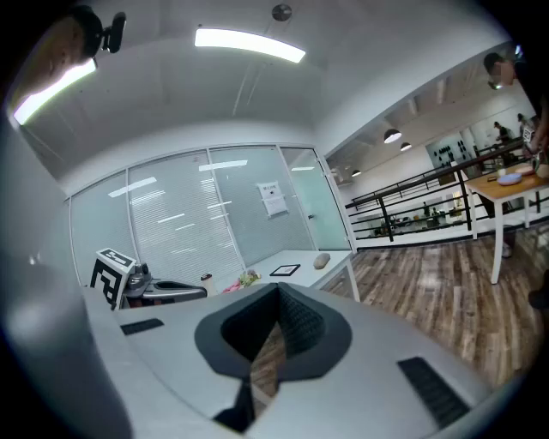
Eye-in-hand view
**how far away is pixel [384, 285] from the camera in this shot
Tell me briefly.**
In this image, the depth of pixel [384, 285] is roughly 1.15 m.

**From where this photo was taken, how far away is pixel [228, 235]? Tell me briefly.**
From the viewpoint of this photo, pixel [228, 235] is 1.44 m away.

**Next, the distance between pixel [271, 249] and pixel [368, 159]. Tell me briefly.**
As the crow flies, pixel [271, 249] to pixel [368, 159] is 5.52 m.

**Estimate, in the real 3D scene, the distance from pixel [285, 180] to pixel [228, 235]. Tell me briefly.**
The vector from pixel [285, 180] to pixel [228, 235] has a length of 1.17 m.

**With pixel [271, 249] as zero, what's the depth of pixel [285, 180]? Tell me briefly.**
Subtracting the depth of pixel [271, 249] from that of pixel [285, 180] gives 0.31 m.

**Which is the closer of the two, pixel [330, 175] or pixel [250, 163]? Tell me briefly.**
Between pixel [250, 163] and pixel [330, 175], the nearer to the camera turns out to be pixel [250, 163].

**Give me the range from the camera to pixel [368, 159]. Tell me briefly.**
The depth of pixel [368, 159] is 4.38 m.

